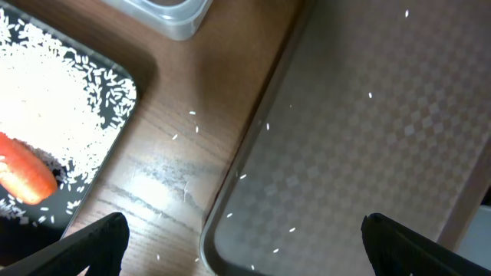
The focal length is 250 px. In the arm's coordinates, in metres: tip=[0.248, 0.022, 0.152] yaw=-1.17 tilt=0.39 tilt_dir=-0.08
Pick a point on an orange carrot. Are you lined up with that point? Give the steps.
Orange carrot: pixel (28, 172)
Spot straight below the gripper: (215, 154)
Gap right in the image ~ -0.158 m
Gap up in the image ~ -0.009 m
Image right, in the arm's axes = (cos(yaw), sin(yaw)) = (cos(-1.17), sin(-1.17)) = (0.390, -0.921)
Image up, in the arm's axes = (-sin(yaw), cos(yaw)) = (0.921, 0.390)
Move = gap right * image right + gap up * image up = -0.158 * (0.390, -0.921) + (-0.009) * (0.921, 0.390) = (-0.070, 0.142) m
Target = tip + move = (0.248, 0.022) + (-0.070, 0.142) = (0.178, 0.164) m
Length of the move = sqrt((-0.070)**2 + 0.142**2) = 0.158 m
Lined up (within 0.02 m)? 0.158 >= 0.02, so no
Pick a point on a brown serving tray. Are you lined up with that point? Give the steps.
Brown serving tray: pixel (368, 153)
Spot straight below the gripper: (215, 154)
Gap right in the image ~ 0.170 m
Gap up in the image ~ -0.001 m
Image right, in the arm's axes = (cos(yaw), sin(yaw)) = (cos(-1.17), sin(-1.17)) = (0.390, -0.921)
Image up, in the arm's axes = (-sin(yaw), cos(yaw)) = (0.921, 0.390)
Move = gap right * image right + gap up * image up = 0.170 * (0.390, -0.921) + (-0.001) * (0.921, 0.390) = (0.065, -0.157) m
Target = tip + move = (0.248, 0.022) + (0.065, -0.157) = (0.313, -0.135) m
Length of the move = sqrt(0.065**2 + (-0.157)**2) = 0.170 m
Lined up (within 0.02 m)? 0.170 >= 0.02, so no
